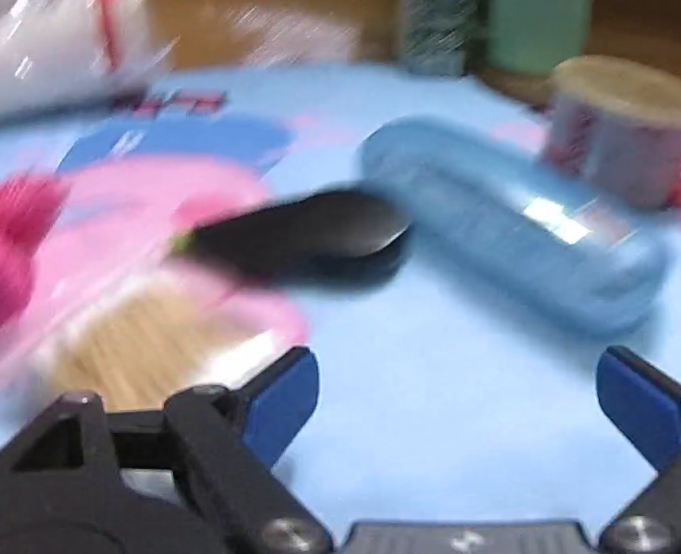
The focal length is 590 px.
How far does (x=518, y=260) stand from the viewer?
0.22 metres

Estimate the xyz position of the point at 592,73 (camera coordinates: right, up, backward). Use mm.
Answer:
(134, 110, -286)

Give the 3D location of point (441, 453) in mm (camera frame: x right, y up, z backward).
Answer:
(29, -53, -172)

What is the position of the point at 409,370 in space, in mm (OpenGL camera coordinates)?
(23, -31, -198)

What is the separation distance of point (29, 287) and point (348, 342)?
0.12 meters

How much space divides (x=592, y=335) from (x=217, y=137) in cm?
22.4

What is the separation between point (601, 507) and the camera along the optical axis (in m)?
0.15

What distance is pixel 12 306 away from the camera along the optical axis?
0.18 m

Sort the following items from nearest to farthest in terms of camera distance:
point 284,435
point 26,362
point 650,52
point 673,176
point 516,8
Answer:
point 284,435
point 26,362
point 673,176
point 516,8
point 650,52

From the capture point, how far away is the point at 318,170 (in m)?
0.30

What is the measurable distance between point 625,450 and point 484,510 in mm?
53

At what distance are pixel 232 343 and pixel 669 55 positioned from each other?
52.7 cm

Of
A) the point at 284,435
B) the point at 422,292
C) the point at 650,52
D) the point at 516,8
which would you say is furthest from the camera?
the point at 650,52

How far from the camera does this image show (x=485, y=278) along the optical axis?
9.17 inches

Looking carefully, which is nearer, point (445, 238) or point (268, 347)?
point (268, 347)

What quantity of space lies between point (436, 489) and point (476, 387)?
0.04 meters

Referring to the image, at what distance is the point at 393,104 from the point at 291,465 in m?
0.27

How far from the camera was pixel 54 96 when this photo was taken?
1.072 ft

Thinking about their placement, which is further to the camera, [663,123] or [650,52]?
[650,52]

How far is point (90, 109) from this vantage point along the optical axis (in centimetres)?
34.8

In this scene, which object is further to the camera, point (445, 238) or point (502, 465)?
point (445, 238)

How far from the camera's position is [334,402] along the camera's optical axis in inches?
7.35

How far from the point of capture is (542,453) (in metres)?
0.17
